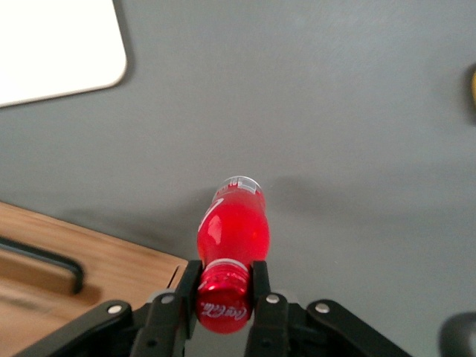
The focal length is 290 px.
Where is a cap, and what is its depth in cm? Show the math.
Pixel: (224, 308)
Edges: (223, 259), (223, 333)
Size in the image = 333 - 259 = 74 px
Physical size ≈ 3.3 cm
Distance from the camera = focal length * physical size / size in the image = 290 * 3.3 / 74 = 12.9 cm
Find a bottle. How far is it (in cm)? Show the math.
Pixel: (233, 230)
Edges: (199, 254), (266, 255)
Size in the image = sqrt((266 - 199)^2 + (255 - 254)^2) = 67 px
Physical size ≈ 4.2 cm
Distance from the camera = focal length * physical size / size in the image = 290 * 4.2 / 67 = 18.2 cm
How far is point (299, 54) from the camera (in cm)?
36.6
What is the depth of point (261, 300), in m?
0.11
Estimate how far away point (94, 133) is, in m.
0.39
